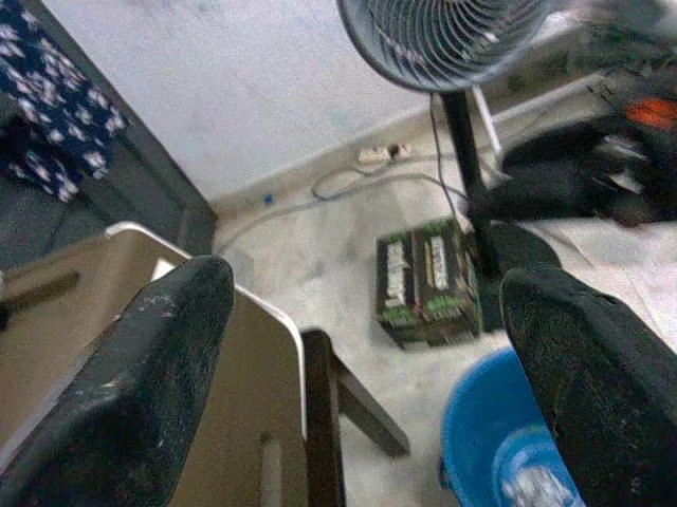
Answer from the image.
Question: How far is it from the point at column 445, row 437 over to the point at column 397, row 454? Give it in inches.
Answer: 10.3 inches

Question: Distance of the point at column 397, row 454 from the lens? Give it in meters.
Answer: 0.808 meters

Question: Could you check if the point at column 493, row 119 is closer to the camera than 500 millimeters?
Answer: No

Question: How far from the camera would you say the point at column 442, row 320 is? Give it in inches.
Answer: 33.0 inches

